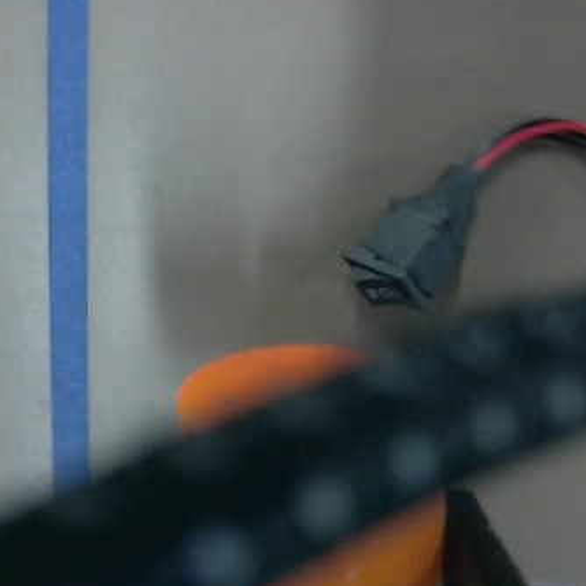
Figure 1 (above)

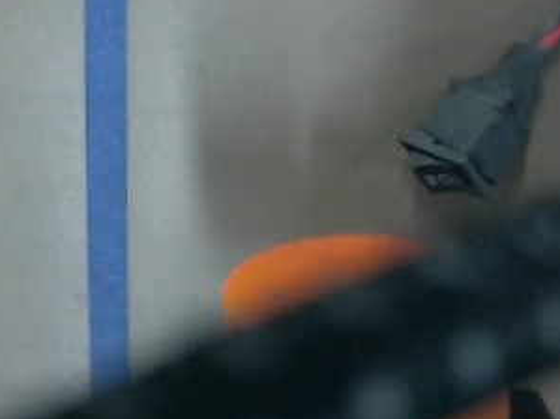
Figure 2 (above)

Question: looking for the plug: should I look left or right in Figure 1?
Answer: right

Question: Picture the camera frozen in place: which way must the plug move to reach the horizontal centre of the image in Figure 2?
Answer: left

